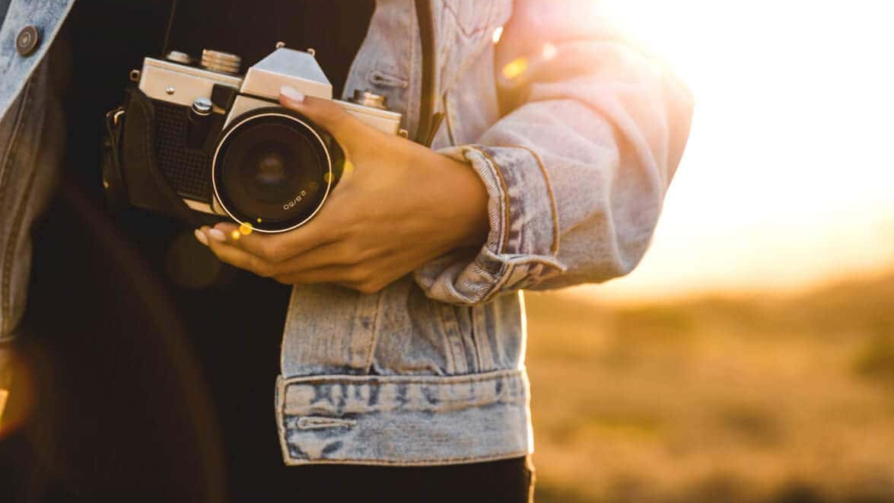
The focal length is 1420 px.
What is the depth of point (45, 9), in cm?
67.4
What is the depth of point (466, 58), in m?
0.691
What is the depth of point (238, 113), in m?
0.633
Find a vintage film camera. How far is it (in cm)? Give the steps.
Location: (228, 141)
Edge pixels: (103, 147), (402, 132)
Apparent span = sqrt((402 - 103)^2 + (147 - 132)^2) = 299 px
Actual span ≈ 13.5 cm
Distance from the camera = focal length * actual span / apparent span = 1420 * 13.5 / 299 = 64.1 cm
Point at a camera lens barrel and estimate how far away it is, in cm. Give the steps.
Location: (272, 170)
Edge pixels: (214, 189), (338, 148)
Apparent span = sqrt((338 - 214)^2 + (189 - 148)^2) = 131 px
Actual span ≈ 5.7 cm
Distance from the camera = focal length * actual span / apparent span = 1420 * 5.7 / 131 = 61.8 cm
